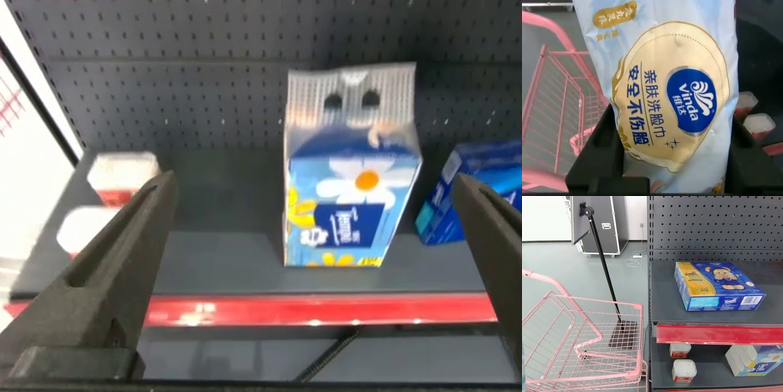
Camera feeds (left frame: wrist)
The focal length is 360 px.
The blue-and-white tissue pack at pixel x=352, y=185 is approximately fourteen centimetres in width.
